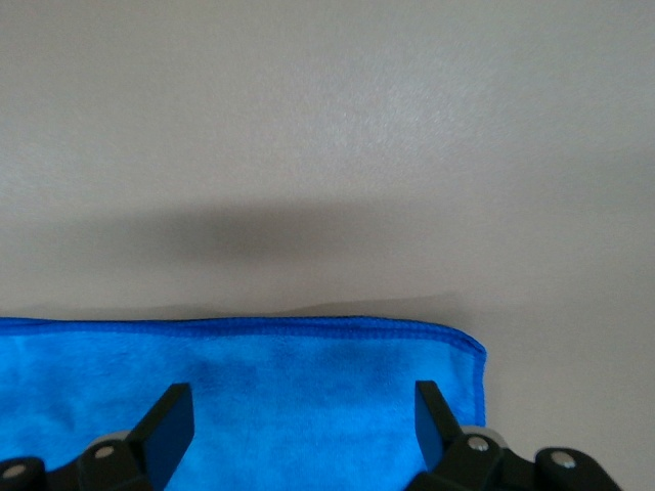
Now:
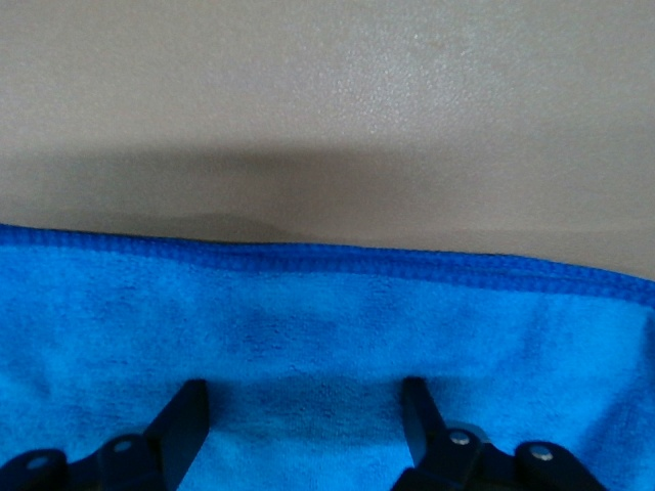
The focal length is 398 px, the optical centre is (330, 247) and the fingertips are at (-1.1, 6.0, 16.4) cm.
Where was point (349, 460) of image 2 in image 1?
[276, 460]
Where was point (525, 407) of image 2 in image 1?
[387, 415]
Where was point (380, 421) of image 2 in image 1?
[293, 431]
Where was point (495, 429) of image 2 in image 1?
[372, 431]
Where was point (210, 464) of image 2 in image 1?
[181, 471]
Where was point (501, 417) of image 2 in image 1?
[374, 423]
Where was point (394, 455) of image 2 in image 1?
[306, 455]
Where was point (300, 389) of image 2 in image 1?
[238, 411]
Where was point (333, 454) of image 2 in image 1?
[264, 456]
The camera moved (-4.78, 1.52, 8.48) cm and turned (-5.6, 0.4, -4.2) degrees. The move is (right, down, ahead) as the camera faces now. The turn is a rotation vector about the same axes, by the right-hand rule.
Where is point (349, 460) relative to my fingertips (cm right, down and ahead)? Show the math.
Same point in image 1: (276, 460)
Lens distortion: small
Corrected for the turn = (276, 460) rotated by (5.6, -0.4, 4.2) degrees = (262, 408)
Shift in x = 262 − 349 = -87 px
Pixels from centre = 262 − 330 = -68 px
Depth = (focal length × move right − pixels from centre × move ahead) / shift = (398 × (-4.78) − (-68) × 8.48) / (-87) = (-1902.44 − (-576.64)) / (-87) = -1325.8 / (-87) = 15.2 cm
Right of the camera ≈ 0.7 cm
Down from the camera ≈ 8.3 cm
Offset = (right, down, depth) − fingertips = (0.7, 8.3, 15.2) − (-1.1, 6.0, 16.4) = (1.8, 2.3, -1.2) cm
Would the fingertips close on that exact spot? no
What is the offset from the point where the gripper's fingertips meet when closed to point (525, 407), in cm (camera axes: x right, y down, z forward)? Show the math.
Same point in image 1: (387, 415)
Lens distortion: small
Corrected for the turn = (387, 415) rotated by (5.6, -0.4, 4.2) degrees = (372, 374)
Shift in x = 372 − 525 = -153 px
Pixels from centre = 372 − 330 = 42 px
Depth = (focal length × move right − pixels from centre × move ahead) / shift = (398 × (-4.78) − 42 × 8.48) / (-153) = (-1902.44 − 356.16) / (-153) = -2258.6 / (-153) = 14.8 cm
Right of the camera ≈ 7.4 cm
Down from the camera ≈ 6.1 cm
Offset = (right, down, depth) − fingertips = (7.4, 6.1, 14.8) − (-1.1, 6.0, 16.4) = (8.5, 0.1, -1.6) cm
Would the fingertips close on that exact spot? no
